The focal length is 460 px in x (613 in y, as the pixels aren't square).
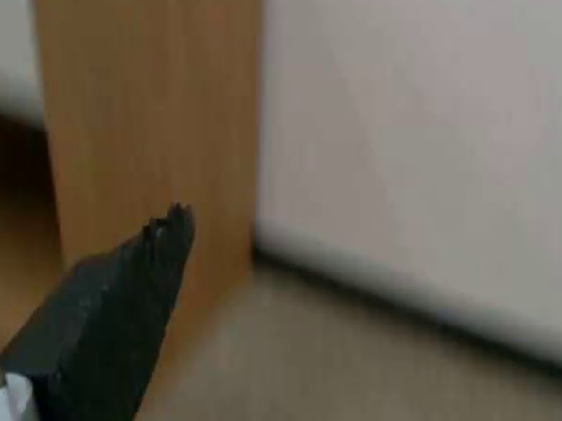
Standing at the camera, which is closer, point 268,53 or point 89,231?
point 89,231

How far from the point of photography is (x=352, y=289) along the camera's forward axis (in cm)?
70.5

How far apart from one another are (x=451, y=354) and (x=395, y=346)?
0.289ft

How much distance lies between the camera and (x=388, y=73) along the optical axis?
1.970 ft

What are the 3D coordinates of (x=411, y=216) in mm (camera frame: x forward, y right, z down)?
(629, 183, 6)

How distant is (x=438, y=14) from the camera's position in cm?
55.2

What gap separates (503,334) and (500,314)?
0.02 m

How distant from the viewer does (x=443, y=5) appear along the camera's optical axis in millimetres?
547

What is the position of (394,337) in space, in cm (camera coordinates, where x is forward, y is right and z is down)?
(68.5, 17.4, 14.6)

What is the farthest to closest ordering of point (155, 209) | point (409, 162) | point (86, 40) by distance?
point (409, 162), point (155, 209), point (86, 40)

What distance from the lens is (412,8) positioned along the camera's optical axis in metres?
0.57

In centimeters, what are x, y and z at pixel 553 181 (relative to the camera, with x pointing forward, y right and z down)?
(52.7, 33.5, -2.8)

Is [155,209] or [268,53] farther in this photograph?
[268,53]

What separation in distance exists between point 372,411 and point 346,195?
231 mm

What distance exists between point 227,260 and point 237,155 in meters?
0.12

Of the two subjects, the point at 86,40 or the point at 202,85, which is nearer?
the point at 86,40

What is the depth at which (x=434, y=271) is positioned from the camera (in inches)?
24.79

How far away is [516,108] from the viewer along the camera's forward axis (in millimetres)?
531

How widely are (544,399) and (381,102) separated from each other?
38.9cm

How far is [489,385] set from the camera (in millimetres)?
631

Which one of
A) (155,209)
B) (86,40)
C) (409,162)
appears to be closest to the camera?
(86,40)

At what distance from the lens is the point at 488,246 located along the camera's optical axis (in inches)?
23.02

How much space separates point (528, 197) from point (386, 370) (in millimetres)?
271
